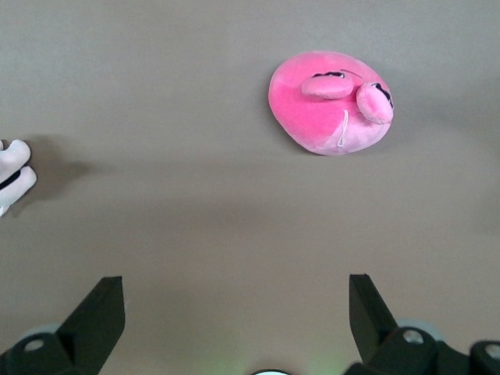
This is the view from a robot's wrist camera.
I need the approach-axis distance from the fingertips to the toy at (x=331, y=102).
roughly 356 millimetres

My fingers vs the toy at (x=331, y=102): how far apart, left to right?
right 106 millimetres

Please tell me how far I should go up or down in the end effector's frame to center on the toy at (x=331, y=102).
up 70 millimetres

